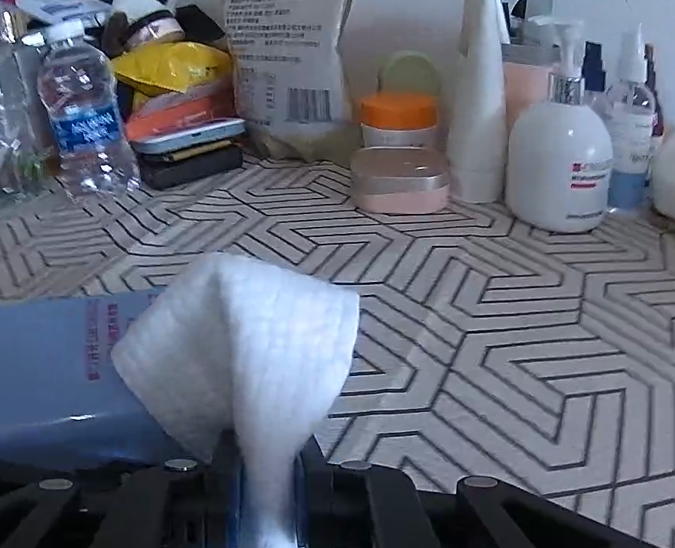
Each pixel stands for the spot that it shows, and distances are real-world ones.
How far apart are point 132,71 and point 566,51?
36.6 centimetres

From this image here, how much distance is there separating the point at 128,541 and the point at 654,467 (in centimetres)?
20.9

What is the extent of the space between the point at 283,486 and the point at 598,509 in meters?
0.138

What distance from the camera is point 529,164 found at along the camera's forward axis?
1.207 feet

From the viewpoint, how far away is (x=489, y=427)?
0.735 ft

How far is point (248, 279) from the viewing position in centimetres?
13.1

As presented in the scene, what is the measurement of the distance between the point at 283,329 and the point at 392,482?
0.047 meters

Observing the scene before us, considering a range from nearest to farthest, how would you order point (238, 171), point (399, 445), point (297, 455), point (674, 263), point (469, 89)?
point (297, 455) → point (399, 445) → point (674, 263) → point (469, 89) → point (238, 171)

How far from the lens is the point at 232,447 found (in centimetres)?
11.6

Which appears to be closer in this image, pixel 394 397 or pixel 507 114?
pixel 394 397

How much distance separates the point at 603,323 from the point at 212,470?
0.809 feet

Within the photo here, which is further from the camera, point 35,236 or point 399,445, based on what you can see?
point 35,236

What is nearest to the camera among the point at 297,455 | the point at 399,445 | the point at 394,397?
the point at 297,455

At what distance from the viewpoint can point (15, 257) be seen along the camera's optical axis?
1.231 ft

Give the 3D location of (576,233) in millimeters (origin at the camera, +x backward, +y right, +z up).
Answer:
(-372, 167, 30)

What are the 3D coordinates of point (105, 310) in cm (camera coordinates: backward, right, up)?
(-17.3, -7.4, -1.1)

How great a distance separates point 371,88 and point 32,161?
342 mm

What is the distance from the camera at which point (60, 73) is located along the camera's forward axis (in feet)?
1.314

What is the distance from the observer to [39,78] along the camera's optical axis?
40.2 cm

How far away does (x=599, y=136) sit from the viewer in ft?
1.136

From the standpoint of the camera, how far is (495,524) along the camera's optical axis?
0.077 meters

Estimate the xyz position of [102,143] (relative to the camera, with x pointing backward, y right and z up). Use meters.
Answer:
(-0.428, -0.188, 0.110)

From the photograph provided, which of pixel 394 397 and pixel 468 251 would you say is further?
pixel 468 251
